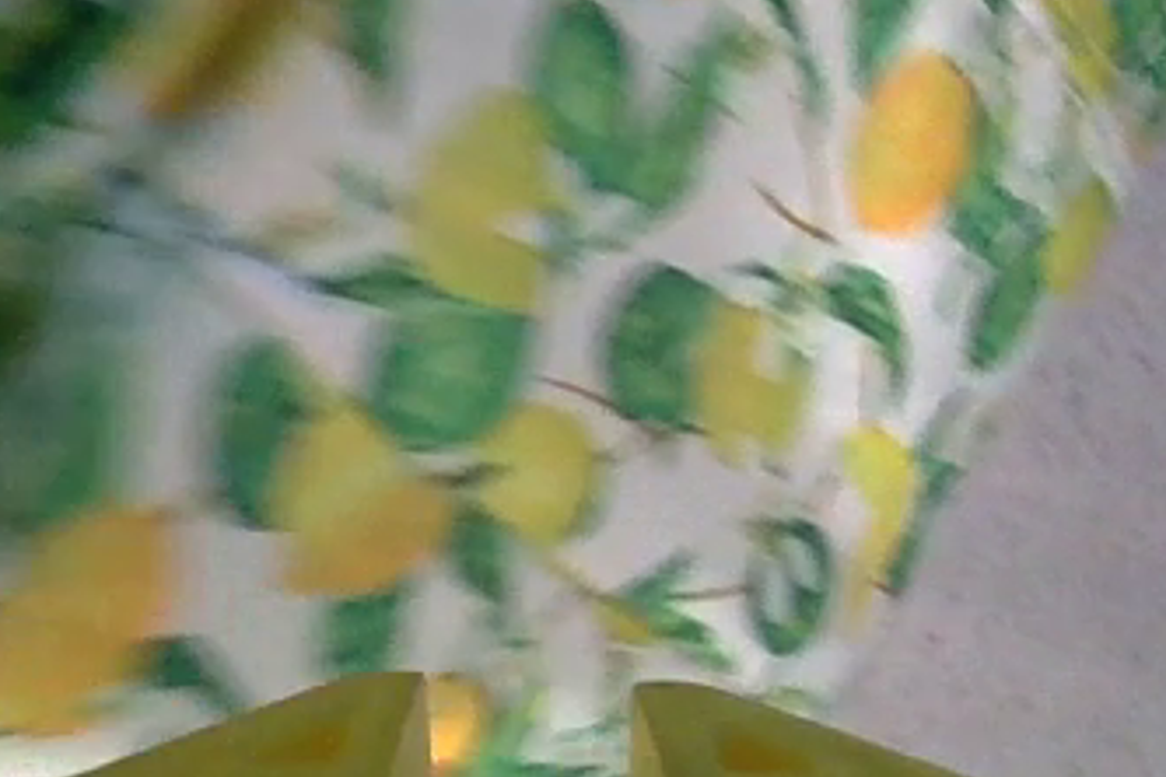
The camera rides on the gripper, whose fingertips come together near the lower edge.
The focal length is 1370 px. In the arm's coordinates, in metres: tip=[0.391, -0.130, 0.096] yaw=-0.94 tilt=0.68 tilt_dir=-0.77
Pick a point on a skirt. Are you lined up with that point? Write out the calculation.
Skirt: pixel (618, 43)
Where the gripper would land if lowered straight down: (214, 470)
Gap right in the picture ~ 0.054 m
Gap up in the picture ~ 0.032 m
Picture right, in the arm's axes = (cos(yaw), sin(yaw)) = (cos(-0.94), sin(-0.94)) = (0.590, -0.808)
Picture up, in the arm's axes = (-sin(yaw), cos(yaw)) = (0.808, 0.590)
Move = gap right * picture right + gap up * picture up = 0.054 * (0.590, -0.808) + 0.032 * (0.808, 0.590) = (0.058, -0.025) m
Goal = tip + move = (0.391, -0.130) + (0.058, -0.025) = (0.449, -0.155) m
Distance to move = sqrt(0.058**2 + (-0.025)**2) = 0.063 m
Lined up (within 0.02 m)? 0.063 >= 0.02, so no
